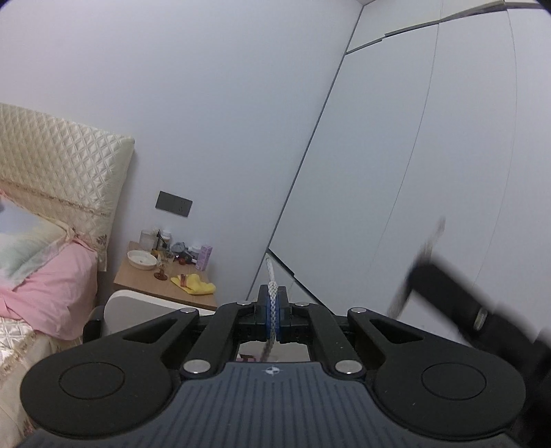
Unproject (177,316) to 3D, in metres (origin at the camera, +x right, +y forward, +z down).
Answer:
(-0.035, 0.089, 0.032)

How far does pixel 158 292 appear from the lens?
2.792 ft

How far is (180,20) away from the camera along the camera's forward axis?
942 mm

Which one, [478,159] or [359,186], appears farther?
[359,186]

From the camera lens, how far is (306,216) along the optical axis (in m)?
1.185

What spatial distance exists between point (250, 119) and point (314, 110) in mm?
377

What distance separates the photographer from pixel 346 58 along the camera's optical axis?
122.5 cm

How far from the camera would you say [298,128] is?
1.323m

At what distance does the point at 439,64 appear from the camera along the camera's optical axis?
630 millimetres

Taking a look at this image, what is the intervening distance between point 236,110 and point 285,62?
15.86 inches

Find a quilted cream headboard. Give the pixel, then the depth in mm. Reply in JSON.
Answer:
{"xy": [58, 165], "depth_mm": 819}

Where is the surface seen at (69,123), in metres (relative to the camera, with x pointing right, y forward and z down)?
(-0.902, 0.809, -0.479)

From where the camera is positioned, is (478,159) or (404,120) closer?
(478,159)

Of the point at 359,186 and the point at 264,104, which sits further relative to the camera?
the point at 264,104

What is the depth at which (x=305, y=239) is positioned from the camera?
1.140 m

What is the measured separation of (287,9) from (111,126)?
118.0cm

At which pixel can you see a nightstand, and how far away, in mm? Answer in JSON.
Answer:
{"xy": [165, 282], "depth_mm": 933}

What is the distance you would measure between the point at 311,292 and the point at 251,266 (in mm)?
535

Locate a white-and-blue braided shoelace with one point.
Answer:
(271, 303)

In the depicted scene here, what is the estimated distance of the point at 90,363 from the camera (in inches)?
1.97
